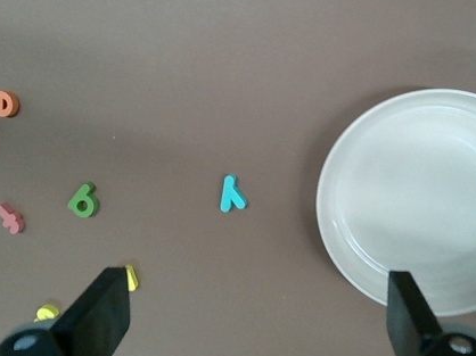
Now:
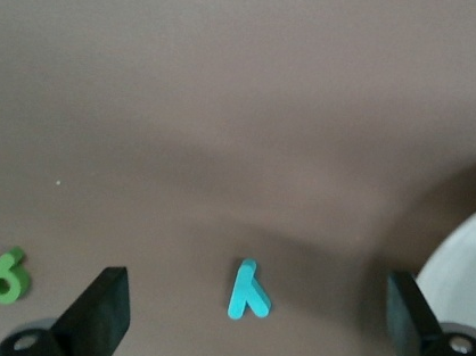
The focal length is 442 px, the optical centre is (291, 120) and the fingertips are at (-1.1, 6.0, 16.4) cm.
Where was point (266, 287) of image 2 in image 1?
[243, 189]
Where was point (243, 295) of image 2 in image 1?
[228, 196]
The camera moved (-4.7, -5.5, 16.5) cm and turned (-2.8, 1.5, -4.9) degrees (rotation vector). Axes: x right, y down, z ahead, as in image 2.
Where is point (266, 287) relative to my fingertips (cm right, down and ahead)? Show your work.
Same point in image 1: (243, 189)
Lens distortion: small
With the camera's turn undone = (243, 189) rotated by (2.8, -1.5, 4.9) degrees = (227, 162)
Shift in y = 162 - 287 = -125 px
Pixels from centre = 162 - 120 = 42 px
Depth = (focal length · move down - pixels from centre · move ahead) / shift = (442 · (-5.5) - 42 · 16.5) / (-125) = (-2431 - 693) / (-125) = -3124 / (-125) = 25.0 cm
Right of the camera = (x - centre x) · depth / focal length = (266 - 291) · 25.0 / 442 = -1.4 cm
Down from the camera = (y - centre y) · depth / focal length = (287 - 120) · 25.0 / 442 = 9.4 cm
From the fingertips = (right, down, depth) - fingertips = (-1.4, 9.4, 25.0) - (-1.1, 6.0, 16.4) = (-0.3, 3.4, 8.6) cm
Is that point where the fingertips would close? no
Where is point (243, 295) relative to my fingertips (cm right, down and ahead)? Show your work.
Same point in image 1: (228, 196)
Lens distortion: small
With the camera's turn undone = (228, 196) rotated by (2.8, -1.5, 4.9) degrees = (211, 168)
Shift in y = 168 - 295 = -127 px
Pixels from centre = 168 - 120 = 48 px
Depth = (focal length · move down - pixels from centre · move ahead) / shift = (442 · (-5.5) - 48 · 16.5) / (-127) = (-2431 - 792) / (-127) = -3223 / (-127) = 25.4 cm
Right of the camera = (x - centre x) · depth / focal length = (243 - 291) · 25.4 / 442 = -2.8 cm
Down from the camera = (y - centre y) · depth / focal length = (295 - 120) · 25.4 / 442 = 10.1 cm
From the fingertips = (right, down, depth) - fingertips = (-2.8, 10.1, 25.4) - (-1.1, 6.0, 16.4) = (-1.7, 4.1, 9.0) cm
Is that point where the fingertips would close? no
